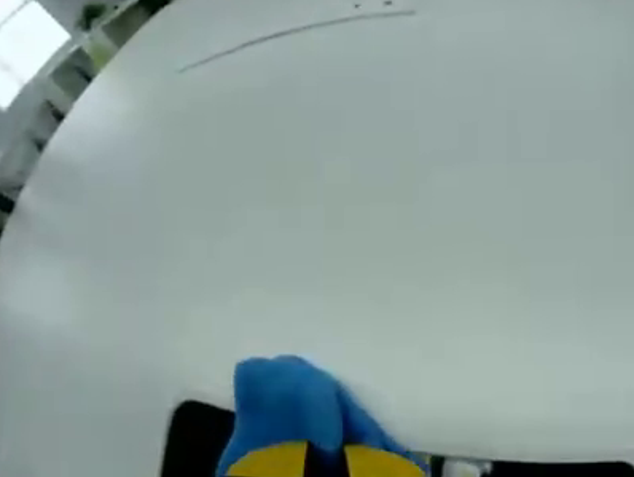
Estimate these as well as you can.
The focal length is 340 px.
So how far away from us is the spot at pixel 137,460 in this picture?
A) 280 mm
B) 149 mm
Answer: B
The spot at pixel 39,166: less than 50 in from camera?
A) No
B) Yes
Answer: B
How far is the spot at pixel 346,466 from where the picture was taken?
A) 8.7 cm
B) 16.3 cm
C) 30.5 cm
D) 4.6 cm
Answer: A
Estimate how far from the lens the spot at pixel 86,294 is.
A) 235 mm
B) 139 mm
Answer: A
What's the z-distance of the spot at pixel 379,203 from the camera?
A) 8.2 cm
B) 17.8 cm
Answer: B
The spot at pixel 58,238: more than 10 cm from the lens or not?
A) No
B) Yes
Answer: B
